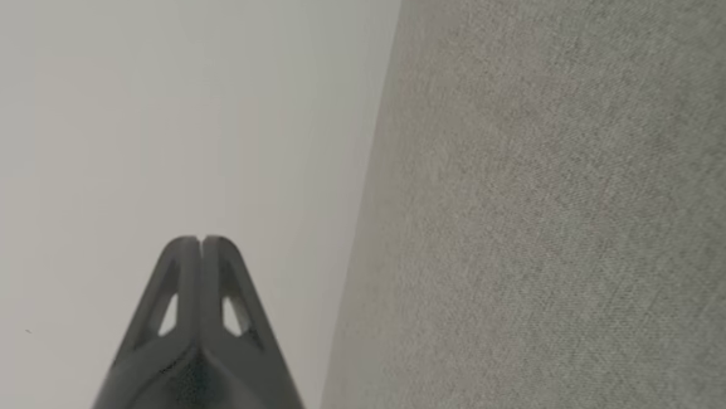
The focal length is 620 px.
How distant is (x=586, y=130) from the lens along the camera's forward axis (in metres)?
0.21

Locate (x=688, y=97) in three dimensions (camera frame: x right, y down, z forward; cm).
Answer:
(7.9, -2.7, 17.8)

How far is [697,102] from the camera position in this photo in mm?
176

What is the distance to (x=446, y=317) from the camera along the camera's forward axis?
0.30 meters

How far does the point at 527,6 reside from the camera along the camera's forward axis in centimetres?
24.0

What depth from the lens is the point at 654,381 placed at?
0.19 metres

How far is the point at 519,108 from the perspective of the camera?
24.7 cm

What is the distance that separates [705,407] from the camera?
0.18 meters

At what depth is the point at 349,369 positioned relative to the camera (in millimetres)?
454

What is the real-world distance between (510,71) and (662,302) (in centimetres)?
10.0

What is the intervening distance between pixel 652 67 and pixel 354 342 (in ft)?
0.99

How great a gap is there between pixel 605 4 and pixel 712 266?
7.9 centimetres

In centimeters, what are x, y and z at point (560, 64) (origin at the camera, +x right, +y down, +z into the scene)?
(6.3, -4.6, 22.4)

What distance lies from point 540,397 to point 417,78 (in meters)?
0.17

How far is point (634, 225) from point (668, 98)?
0.04 metres

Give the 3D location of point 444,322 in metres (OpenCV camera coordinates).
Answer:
(0.034, 0.052, 0.304)

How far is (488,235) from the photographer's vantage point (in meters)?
0.27
